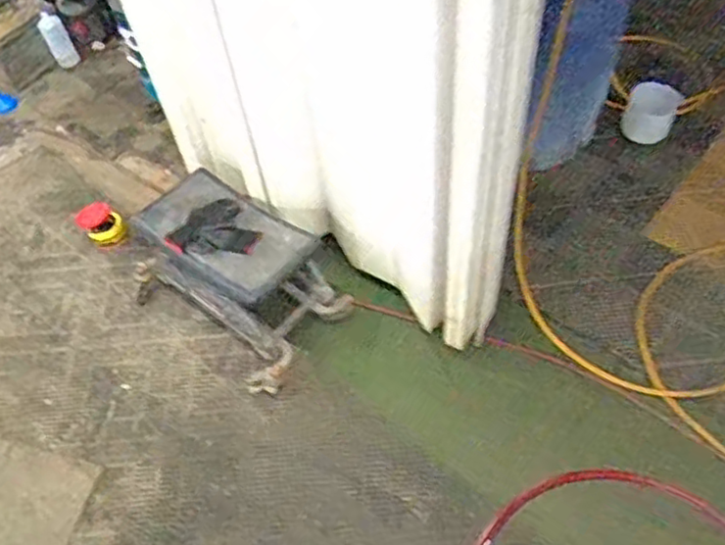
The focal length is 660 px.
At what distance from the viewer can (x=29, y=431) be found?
175.9 centimetres

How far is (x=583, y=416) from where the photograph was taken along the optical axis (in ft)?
5.678

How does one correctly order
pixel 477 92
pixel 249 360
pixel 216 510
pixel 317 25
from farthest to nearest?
pixel 249 360
pixel 216 510
pixel 317 25
pixel 477 92

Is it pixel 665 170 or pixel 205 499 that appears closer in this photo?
pixel 205 499

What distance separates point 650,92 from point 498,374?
1.108 meters

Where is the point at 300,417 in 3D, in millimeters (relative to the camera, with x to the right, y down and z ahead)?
(-158, 366, 1679)

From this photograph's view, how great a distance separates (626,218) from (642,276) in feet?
0.675

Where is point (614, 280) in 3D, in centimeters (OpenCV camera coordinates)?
(75.0, 2.5, 197.2)

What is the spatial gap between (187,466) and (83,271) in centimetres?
74.5

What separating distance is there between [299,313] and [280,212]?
0.298 m

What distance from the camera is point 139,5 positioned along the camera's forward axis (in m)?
1.577

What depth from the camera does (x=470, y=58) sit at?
107.5 centimetres

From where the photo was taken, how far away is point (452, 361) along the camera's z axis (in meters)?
1.915

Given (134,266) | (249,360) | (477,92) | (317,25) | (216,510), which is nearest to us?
(477,92)

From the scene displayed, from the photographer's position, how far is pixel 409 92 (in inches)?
55.86

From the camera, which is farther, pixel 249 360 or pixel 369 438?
pixel 249 360

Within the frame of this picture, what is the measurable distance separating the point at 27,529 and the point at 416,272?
1174 mm

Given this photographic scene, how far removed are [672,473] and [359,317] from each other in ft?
2.945

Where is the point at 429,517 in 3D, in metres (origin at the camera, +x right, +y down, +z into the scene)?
(0.155, 0.565, 1.533)

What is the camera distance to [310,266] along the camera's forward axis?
1.819m

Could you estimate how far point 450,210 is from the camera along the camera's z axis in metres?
1.413

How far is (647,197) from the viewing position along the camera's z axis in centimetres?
203.2

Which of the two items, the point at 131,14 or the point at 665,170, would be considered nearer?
the point at 131,14
